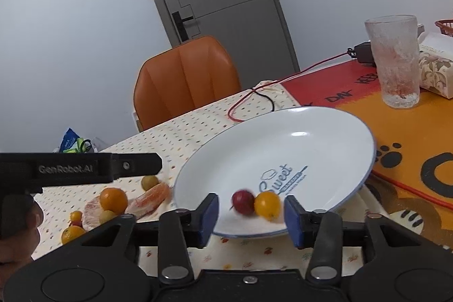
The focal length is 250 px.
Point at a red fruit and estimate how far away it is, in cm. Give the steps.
Position in the image: (242, 199)
Edge pixels: (243, 189), (243, 214)
Span in the image = 214 − 189 = 25 px
Real span ≈ 2.3 cm
Distance from the camera = focal length × real span ÷ span in the image = 250 × 2.3 ÷ 25 = 23.0 cm
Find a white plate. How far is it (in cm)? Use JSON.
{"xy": [315, 154], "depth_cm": 28.0}
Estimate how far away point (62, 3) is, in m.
1.426
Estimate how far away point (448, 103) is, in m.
0.286
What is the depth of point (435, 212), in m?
0.165
